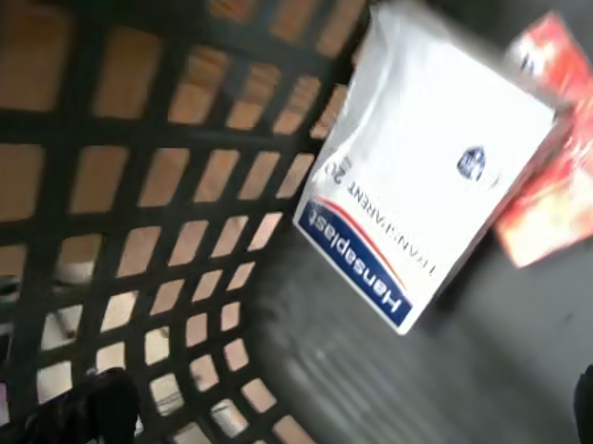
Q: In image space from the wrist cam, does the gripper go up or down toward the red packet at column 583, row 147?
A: up
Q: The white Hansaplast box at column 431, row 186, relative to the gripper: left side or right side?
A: right
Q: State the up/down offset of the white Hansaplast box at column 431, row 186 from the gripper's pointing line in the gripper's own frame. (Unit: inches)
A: up by 0.6 inches
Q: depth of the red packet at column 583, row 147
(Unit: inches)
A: about 6.2 inches
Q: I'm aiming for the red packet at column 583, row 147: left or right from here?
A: right
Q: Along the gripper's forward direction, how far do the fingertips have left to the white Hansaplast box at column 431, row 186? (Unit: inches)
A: about 3.7 inches
